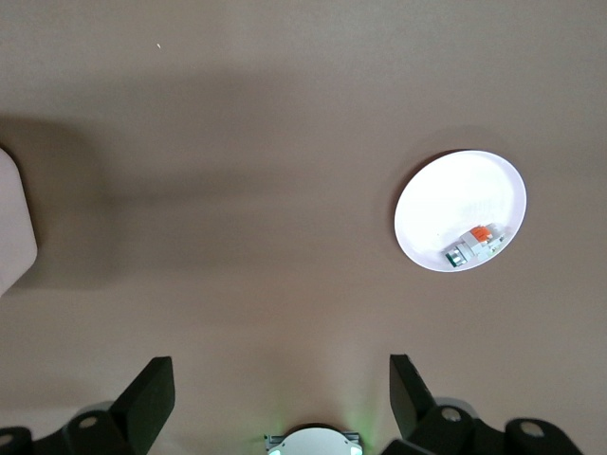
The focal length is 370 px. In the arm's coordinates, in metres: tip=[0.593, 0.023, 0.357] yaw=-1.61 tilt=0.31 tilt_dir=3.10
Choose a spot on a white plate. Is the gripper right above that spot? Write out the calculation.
White plate: pixel (469, 189)
Where the gripper would land: (294, 161)
Gap right in the picture ≈ 0.244 m
Gap up in the picture ≈ -0.040 m
Picture right, in the arm's axes = (cos(yaw), sin(yaw)) = (cos(-1.61), sin(-1.61)) = (-0.039, -0.999)
Picture up, in the arm's axes = (-sin(yaw), cos(yaw)) = (0.999, -0.039)
Move = gap right × picture right + gap up × picture up = 0.244 × (-0.039, -0.999) + (-0.040) × (0.999, -0.039) = (-0.049, -0.242) m
New position = tip + move = (0.593, 0.023) + (-0.049, -0.242) = (0.544, -0.219) m
Distance to move = √((-0.049)² + (-0.242)²) = 0.247 m
Lined up (within 0.02 m)? 0.247 ≥ 0.02, so no
